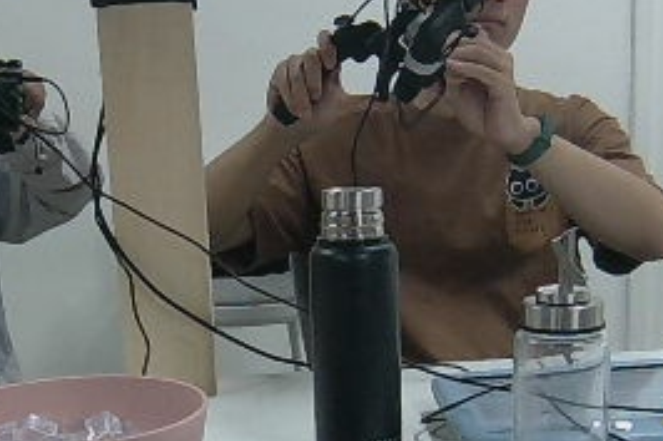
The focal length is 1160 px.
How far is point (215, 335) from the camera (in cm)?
118.5
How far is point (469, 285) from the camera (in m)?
1.59
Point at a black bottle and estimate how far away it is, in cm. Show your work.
Location: (352, 257)
Endpoints: (310, 328), (397, 325)
Size in pixels = √((397 - 310)² + (328 - 325)²) = 87 px
True size ≈ 6.9 cm
Depth = focal length × true size / size in pixels = 1160 × 6.9 / 87 = 92.0 cm
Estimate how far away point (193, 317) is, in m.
1.18
